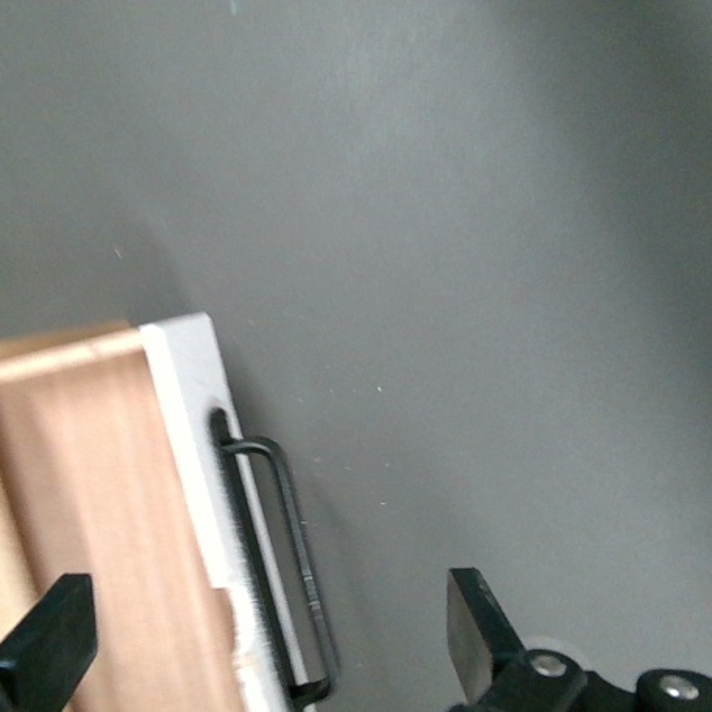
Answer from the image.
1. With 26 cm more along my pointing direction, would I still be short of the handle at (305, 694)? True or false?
false
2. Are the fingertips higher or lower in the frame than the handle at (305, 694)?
higher
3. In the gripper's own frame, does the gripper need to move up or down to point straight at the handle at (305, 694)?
down
